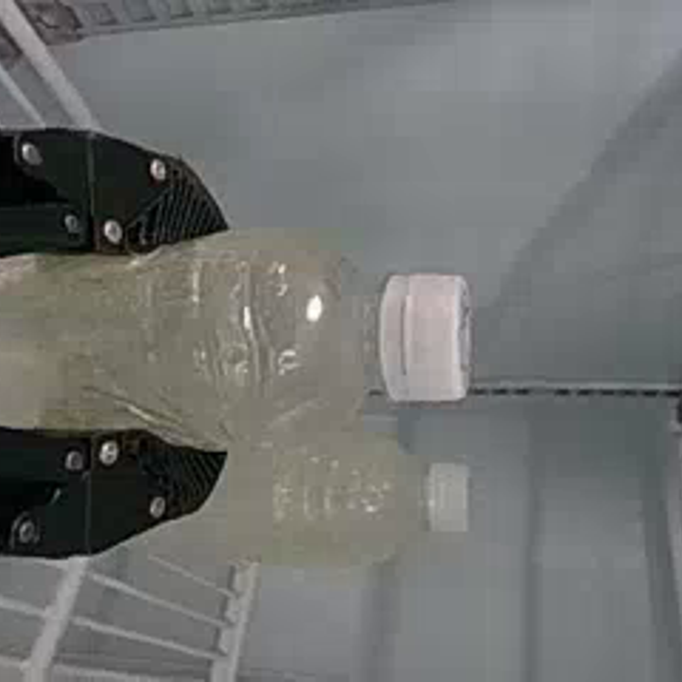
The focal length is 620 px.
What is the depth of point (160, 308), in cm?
12.9
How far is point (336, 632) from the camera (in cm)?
39.3
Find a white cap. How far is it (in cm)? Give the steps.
Location: (427, 299)
Opposite edges: (424, 274), (424, 399)
Size in the image = 399 - 274 = 125 px
Real size: about 2.9 cm
Distance = focal length * real size / size in the image = 620 * 2.9 / 125 = 14.4 cm
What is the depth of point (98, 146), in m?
0.127
